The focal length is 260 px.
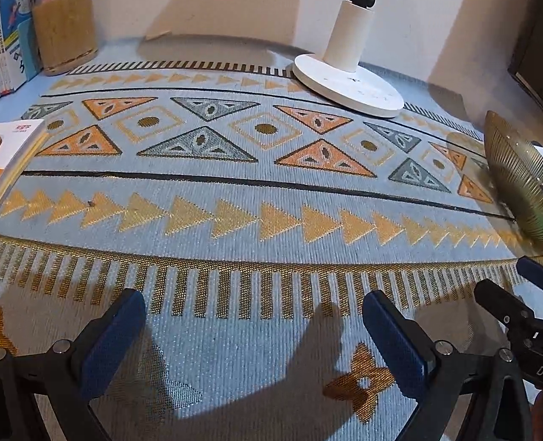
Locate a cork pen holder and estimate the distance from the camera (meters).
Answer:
(63,35), 0.198 meters

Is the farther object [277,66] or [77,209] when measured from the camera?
[277,66]

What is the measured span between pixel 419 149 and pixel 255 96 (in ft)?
0.625

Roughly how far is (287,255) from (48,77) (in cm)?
39.9

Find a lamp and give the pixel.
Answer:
[348, 86]

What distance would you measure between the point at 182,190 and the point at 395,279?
142 mm

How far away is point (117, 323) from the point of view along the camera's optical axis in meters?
0.078

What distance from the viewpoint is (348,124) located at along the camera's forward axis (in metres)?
0.246

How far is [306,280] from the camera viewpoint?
0.442 feet

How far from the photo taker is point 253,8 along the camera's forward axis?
0.960ft

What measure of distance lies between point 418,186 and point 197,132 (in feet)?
0.645

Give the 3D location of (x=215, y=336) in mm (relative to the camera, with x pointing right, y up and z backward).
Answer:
(-25, -53, -108)

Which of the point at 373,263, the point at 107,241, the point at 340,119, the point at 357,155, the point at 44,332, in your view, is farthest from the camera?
the point at 340,119

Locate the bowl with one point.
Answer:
[530, 196]

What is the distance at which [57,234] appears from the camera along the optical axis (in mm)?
114

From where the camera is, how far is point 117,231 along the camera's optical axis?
0.416 feet

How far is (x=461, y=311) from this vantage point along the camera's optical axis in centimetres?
14.1

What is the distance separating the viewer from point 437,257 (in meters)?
0.165

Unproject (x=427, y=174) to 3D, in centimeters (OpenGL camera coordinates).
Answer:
(15.9, 4.5, -22.8)

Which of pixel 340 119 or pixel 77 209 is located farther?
pixel 340 119
